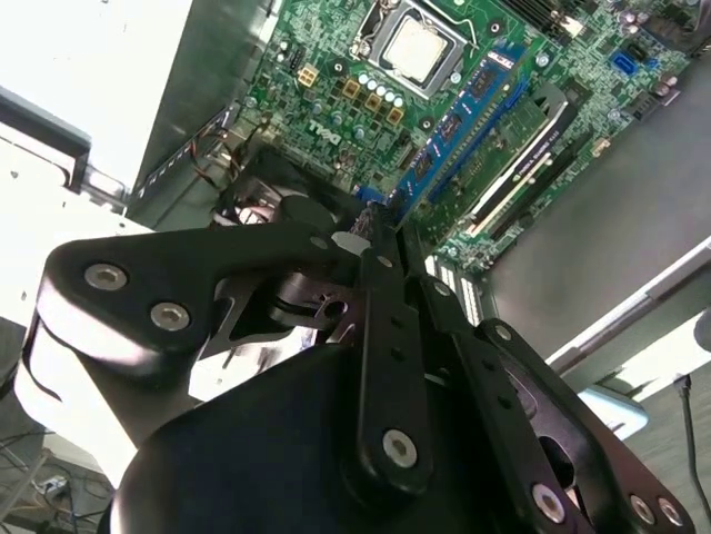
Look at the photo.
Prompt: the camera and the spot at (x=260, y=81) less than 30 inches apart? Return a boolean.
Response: True

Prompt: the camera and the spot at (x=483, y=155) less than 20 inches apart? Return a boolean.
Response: True

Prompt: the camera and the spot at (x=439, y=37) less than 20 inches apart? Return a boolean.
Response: True

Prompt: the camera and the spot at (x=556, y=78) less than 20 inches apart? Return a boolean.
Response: True

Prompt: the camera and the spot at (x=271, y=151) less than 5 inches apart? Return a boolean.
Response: False

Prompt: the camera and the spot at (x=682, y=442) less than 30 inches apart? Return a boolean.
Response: False

